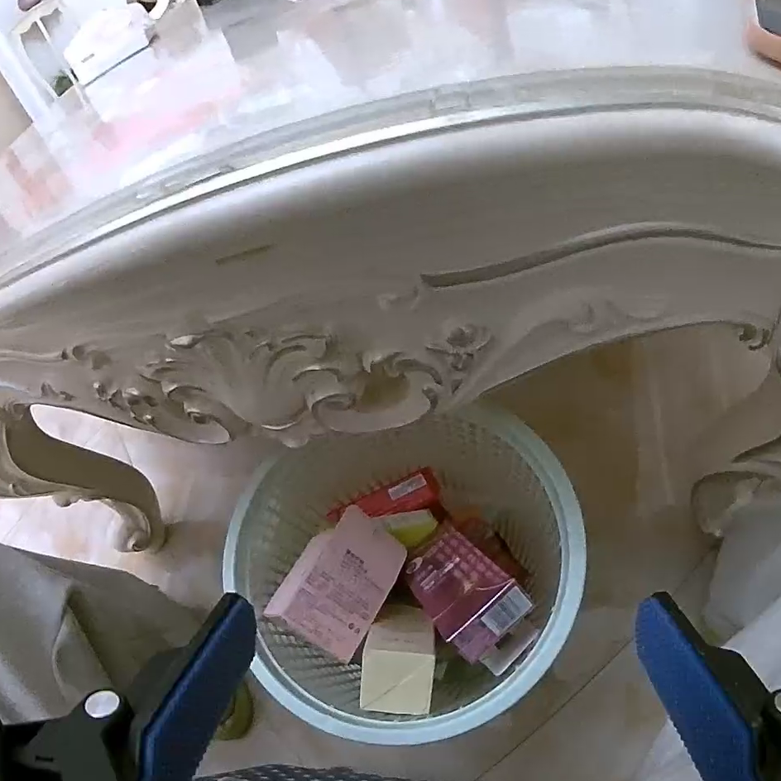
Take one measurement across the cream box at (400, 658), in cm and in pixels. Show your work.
True span: about 4.8 cm
Opposite edges: (361, 655), (435, 662)
Span in pixels = sqrt((435 - 361)^2 + (662 - 655)^2) = 74 px
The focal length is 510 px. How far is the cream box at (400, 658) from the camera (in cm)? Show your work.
Distance from the camera = focal length * true span / span in pixels = 510 * 4.8 / 74 = 33.1 cm
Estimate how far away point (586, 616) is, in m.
0.50
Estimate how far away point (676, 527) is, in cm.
52.1
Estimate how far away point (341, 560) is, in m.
0.35
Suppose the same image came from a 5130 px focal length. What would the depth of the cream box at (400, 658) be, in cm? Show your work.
Distance from the camera = focal length * true span / span in pixels = 5130 * 4.8 / 74 = 332.8 cm
